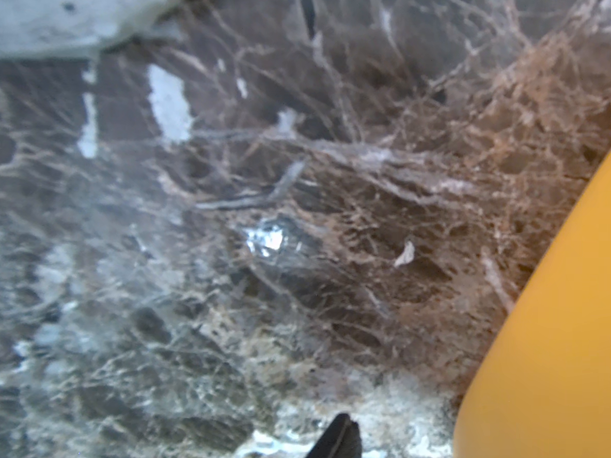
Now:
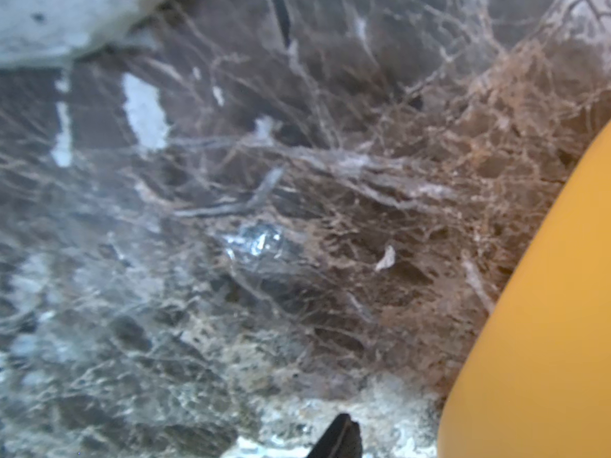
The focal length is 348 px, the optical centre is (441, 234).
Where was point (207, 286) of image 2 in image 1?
[227, 279]
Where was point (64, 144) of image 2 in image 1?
[90, 135]
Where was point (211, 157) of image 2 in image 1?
[234, 150]
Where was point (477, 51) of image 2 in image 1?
[503, 44]
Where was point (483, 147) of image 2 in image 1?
[506, 143]
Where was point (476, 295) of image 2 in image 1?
[495, 293]
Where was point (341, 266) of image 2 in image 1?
[360, 261]
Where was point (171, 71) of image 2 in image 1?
[196, 63]
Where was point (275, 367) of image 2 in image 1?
[292, 362]
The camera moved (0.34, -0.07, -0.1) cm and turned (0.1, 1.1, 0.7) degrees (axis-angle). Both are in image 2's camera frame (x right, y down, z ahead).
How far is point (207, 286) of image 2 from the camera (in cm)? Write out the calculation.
Match in image 1: (227, 279)
Lens distortion: small
Without the rotation = (227, 279) rotated by (-0.1, -1.1, -0.7) degrees = (218, 283)
Disparity in x = 218 - 207 = 11 px
Pixels from centre = 218 - 441 = -223 px
Depth = (focal length * move right - pixels from centre * move ahead) / disparity = (348 * 0.34 - (-223) * (-0.1)) / 11 = (118.32 - 22.3) / 11 = 96.02 / 11 = 8.7 cm
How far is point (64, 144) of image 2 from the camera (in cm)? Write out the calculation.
Match in image 1: (90, 135)
Lens distortion: small
Without the rotation = (90, 135) rotated by (-0.1, -1.1, -0.7) degrees = (75, 138)
Disparity in x = 75 - 64 = 11 px
Pixels from centre = 75 - 441 = -366 px
Depth = (focal length * move right - pixels from centre * move ahead) / disparity = (348 * 0.34 - (-366) * (-0.1)) / 11 = (118.32 - 36.6) / 11 = 81.72 / 11 = 7.4 cm
